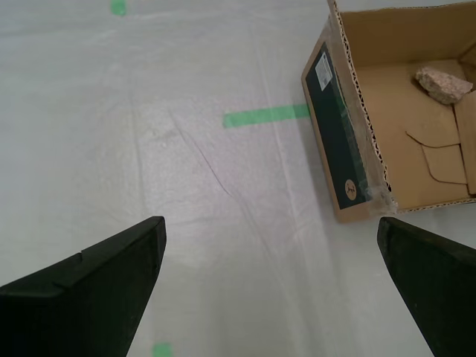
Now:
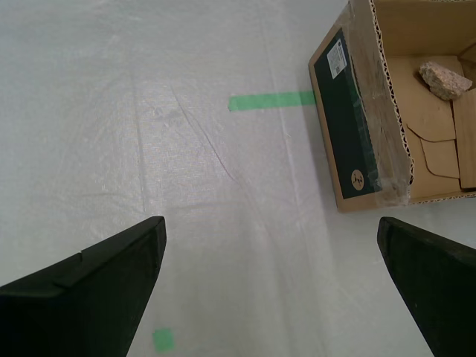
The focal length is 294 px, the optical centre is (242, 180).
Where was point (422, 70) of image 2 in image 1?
[418, 76]
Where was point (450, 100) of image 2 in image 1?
[451, 104]
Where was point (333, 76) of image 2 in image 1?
[322, 88]
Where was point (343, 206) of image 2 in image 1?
[341, 216]
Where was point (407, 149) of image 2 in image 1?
[379, 156]
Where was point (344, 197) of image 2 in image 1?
[341, 207]
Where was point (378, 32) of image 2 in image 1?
[345, 43]
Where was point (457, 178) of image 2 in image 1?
[464, 184]
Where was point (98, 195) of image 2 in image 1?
[100, 213]
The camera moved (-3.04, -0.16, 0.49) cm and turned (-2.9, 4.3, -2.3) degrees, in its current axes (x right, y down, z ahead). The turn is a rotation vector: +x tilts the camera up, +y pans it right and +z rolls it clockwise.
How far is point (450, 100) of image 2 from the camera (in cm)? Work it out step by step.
Match in image 1: (451, 104)
Lens distortion: small
Without the rotation = (451, 104) rotated by (2.9, -4.3, 2.3) degrees = (425, 100)
Parallax in x = 425 - 450 = -25 px
Pixels from centre = 425 - 242 = 183 px
Depth = (focal length * move right - pixels from centre * move ahead) / parallax = (294 * (-3.04) - 183 * 0.49) / (-25) = (-893.76 - 89.67) / (-25) = -983.43 / (-25) = 39.3 cm
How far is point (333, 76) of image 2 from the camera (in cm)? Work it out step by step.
Match in image 1: (322, 88)
Lens distortion: small
Without the rotation = (322, 88) rotated by (2.9, -4.3, 2.3) degrees = (304, 76)
Parallax in x = 304 - 333 = -29 px
Pixels from centre = 304 - 242 = 62 px
Depth = (focal length * move right - pixels from centre * move ahead) / parallax = (294 * (-3.04) - 62 * 0.49) / (-29) = (-893.76 - 30.38) / (-29) = -924.14 / (-29) = 31.9 cm
